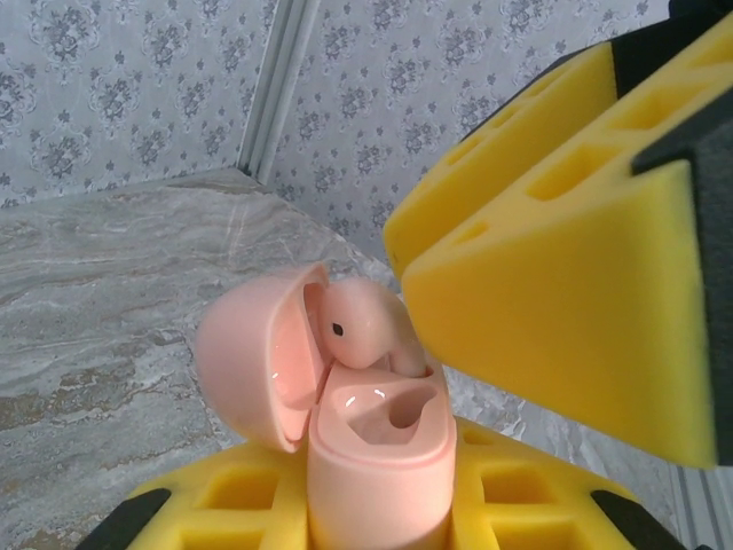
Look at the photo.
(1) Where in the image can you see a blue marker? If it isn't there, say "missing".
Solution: missing
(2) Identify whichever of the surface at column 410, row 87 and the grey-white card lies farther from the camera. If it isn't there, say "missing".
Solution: missing
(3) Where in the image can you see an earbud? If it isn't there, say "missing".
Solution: column 361, row 327
